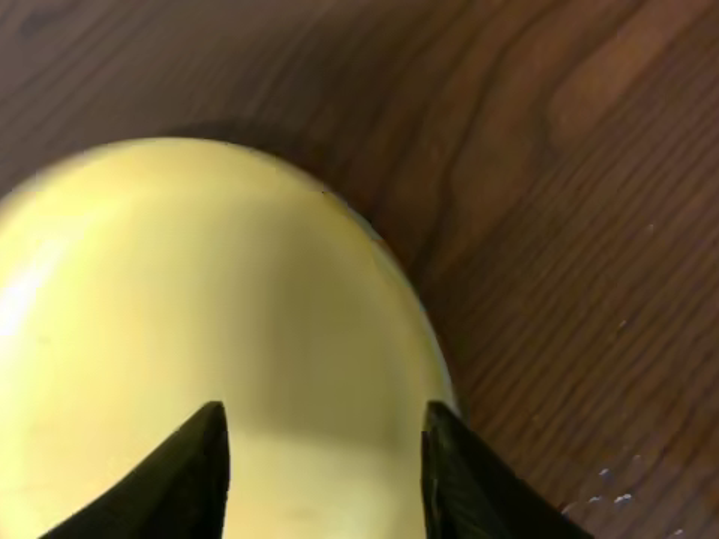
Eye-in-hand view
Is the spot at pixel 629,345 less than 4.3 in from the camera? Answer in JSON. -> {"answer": false}
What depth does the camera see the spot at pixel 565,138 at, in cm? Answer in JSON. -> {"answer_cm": 17.3}
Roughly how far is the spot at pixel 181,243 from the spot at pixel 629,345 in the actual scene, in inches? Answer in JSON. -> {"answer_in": 6.0}
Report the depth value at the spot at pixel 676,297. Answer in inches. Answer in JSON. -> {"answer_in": 5.9}
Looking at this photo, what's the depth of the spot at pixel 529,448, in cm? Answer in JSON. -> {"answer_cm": 14.7}
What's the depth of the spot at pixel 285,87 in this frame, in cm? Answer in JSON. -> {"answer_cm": 20.8}
